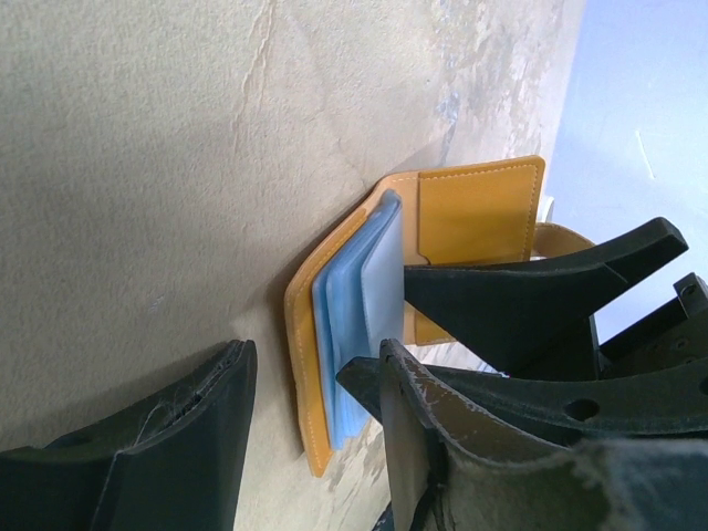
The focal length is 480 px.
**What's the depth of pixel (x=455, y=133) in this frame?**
10 inches

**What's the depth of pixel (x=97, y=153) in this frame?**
4 inches

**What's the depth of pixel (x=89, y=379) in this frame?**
4 inches

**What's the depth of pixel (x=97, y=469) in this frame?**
2 inches

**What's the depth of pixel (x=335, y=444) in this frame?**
8 inches

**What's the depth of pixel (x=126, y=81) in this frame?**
4 inches

